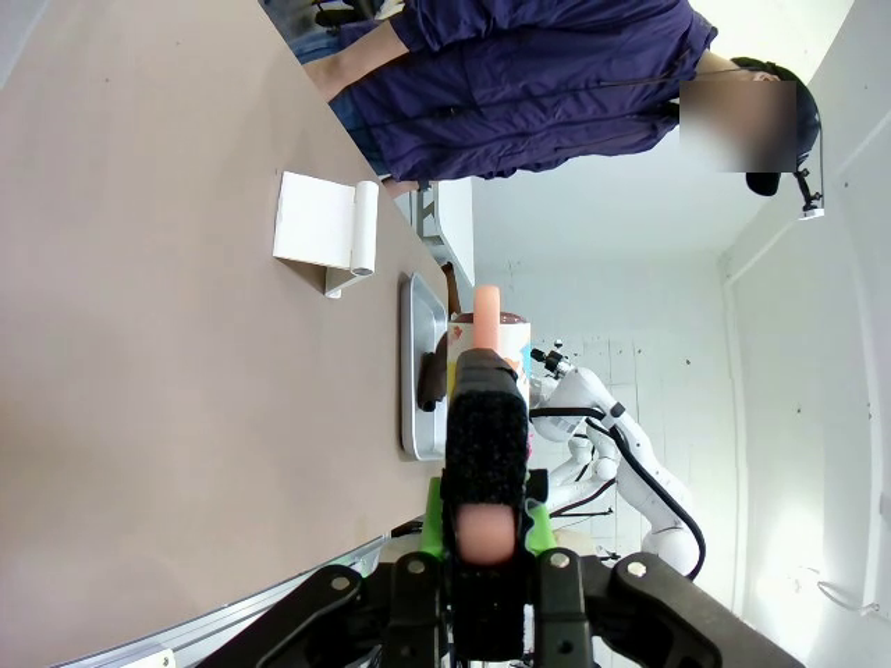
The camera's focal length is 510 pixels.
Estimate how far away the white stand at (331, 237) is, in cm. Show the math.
Actual span ≈ 10.8 cm
Edges: (276, 231), (374, 242)
Span in pixels = √((374 - 276)² + (242 - 231)²) = 99 px
Depth = focal length · actual span / span in pixels = 510 · 10.8 / 99 = 55.6 cm
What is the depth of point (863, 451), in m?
2.057
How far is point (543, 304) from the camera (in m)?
3.872
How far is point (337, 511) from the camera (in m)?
0.601
